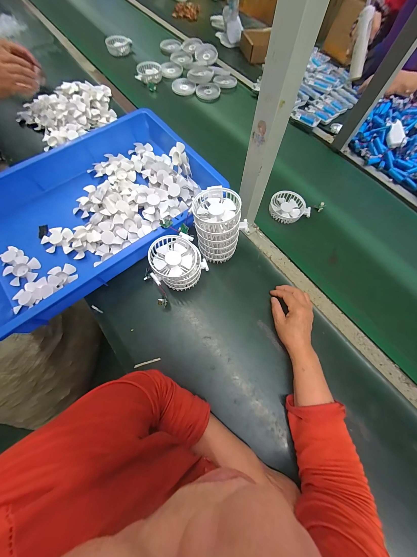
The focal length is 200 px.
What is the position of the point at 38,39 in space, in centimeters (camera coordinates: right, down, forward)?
(-65.9, -92.3, 77.2)

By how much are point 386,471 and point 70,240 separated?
77.7 cm

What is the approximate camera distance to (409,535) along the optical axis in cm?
32.8

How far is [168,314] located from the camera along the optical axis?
43.7 centimetres

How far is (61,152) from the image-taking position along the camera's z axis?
508mm

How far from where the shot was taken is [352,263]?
1.633 ft

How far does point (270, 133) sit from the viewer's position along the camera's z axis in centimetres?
29.8

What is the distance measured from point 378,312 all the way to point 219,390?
0.411 m

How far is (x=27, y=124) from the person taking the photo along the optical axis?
24.19 inches

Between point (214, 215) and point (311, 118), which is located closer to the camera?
point (214, 215)

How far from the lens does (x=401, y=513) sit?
33.7cm

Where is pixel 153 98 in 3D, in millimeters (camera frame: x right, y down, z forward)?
(-195, -636, 708)

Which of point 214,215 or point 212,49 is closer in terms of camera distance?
point 214,215

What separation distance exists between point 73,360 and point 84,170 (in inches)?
28.46

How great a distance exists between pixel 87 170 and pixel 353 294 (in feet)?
2.517

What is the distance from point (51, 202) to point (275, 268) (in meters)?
0.617

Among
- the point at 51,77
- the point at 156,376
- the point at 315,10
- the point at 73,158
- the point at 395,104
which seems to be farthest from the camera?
the point at 51,77

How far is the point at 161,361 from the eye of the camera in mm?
408

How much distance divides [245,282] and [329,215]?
1.005ft

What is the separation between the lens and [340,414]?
1.114 feet

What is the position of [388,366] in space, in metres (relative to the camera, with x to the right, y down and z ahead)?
(0.362, 0.177, 0.402)

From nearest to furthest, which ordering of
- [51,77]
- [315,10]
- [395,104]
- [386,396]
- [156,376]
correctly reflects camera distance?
[315,10] < [156,376] < [386,396] < [395,104] < [51,77]
